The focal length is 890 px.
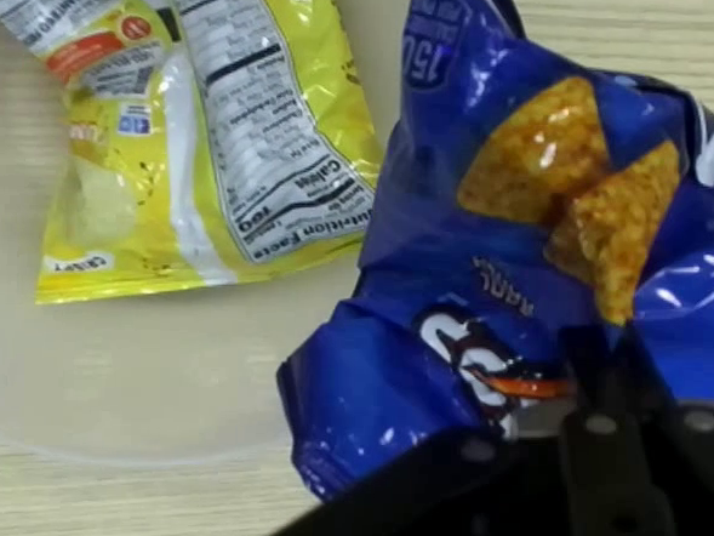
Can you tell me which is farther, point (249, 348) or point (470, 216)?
point (249, 348)

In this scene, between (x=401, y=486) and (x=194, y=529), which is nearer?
(x=401, y=486)

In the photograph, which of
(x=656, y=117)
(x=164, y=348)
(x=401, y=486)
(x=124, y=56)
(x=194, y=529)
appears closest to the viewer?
(x=401, y=486)

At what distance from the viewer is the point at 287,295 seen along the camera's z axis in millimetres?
320

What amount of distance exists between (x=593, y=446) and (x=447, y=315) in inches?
1.92

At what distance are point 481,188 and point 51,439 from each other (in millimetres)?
159

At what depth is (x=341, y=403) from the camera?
0.160 meters

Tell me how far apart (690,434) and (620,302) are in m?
0.030

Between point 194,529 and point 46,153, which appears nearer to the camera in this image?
point 46,153

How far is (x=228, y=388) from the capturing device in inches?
11.35

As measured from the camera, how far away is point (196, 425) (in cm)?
27.0

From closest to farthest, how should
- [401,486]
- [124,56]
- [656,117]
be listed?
[401,486] < [656,117] < [124,56]

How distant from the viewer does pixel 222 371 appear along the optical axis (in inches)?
11.68

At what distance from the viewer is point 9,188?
12.29 inches

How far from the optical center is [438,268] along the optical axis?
0.539 ft

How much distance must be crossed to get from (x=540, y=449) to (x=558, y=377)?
0.029 m

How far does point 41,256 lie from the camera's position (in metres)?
0.312

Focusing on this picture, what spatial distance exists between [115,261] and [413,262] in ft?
0.492

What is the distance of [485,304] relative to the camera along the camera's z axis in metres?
0.160

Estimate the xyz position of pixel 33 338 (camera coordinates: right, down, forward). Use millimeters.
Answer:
(-100, 22, 288)

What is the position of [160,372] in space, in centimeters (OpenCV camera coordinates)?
(-6.3, 3.4, 29.3)

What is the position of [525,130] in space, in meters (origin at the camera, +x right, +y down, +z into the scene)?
(0.030, -0.024, 0.155)

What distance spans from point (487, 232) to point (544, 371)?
0.089 ft
